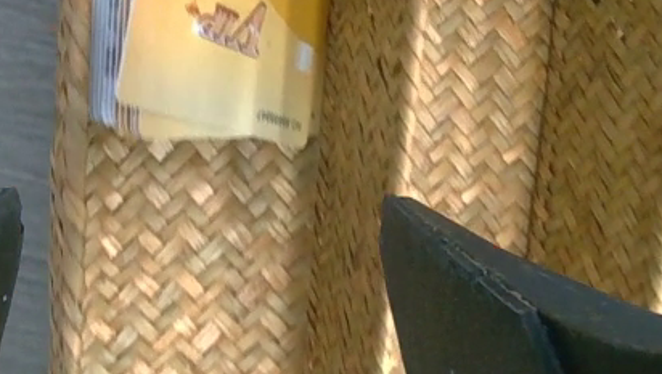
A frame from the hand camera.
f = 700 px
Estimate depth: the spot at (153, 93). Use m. 0.160 m
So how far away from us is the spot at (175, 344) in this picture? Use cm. 23.2 cm
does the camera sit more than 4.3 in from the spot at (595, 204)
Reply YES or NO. YES
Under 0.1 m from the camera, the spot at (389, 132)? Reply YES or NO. NO
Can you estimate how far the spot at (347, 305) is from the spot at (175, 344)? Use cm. 6.2 cm
